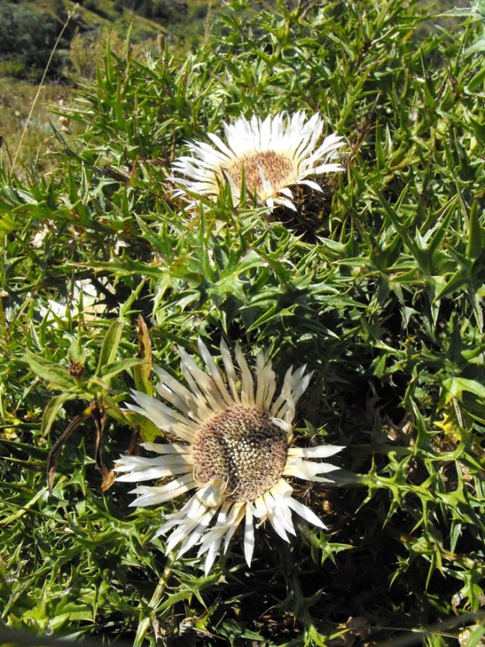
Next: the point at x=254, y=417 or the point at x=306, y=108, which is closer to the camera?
The point at x=254, y=417 sits closer.
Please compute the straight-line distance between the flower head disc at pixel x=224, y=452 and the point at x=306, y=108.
Close to 21 centimetres.
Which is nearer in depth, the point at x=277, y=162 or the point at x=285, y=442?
That's the point at x=285, y=442.
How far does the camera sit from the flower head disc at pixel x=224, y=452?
The flower head disc at pixel x=224, y=452 sits about 36 centimetres away.
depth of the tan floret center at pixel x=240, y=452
The camera is 36 centimetres from the tan floret center at pixel x=240, y=452.
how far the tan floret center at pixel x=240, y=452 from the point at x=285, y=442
Roughly 2 centimetres.
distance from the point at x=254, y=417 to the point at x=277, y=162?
Around 15 centimetres, point to point.
